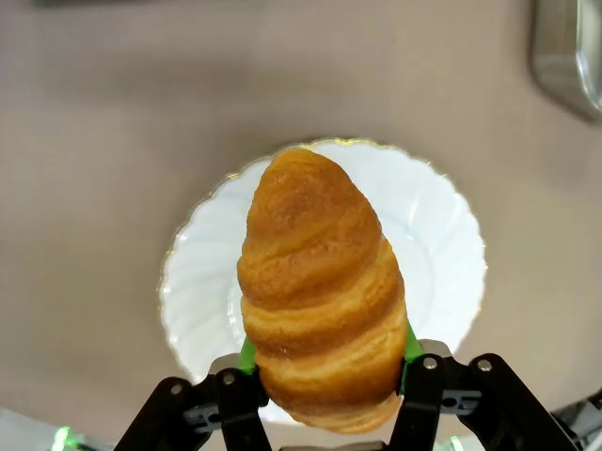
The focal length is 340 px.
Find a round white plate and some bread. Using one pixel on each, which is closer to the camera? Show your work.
Round white plate: at (429, 223), depth ~ 20.4 cm
Bread: at (324, 318), depth ~ 9.5 cm
Comparison: 9.5 < 20.4
Answer: bread
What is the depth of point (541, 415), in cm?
6.9
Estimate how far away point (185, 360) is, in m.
0.216
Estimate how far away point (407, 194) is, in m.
0.194
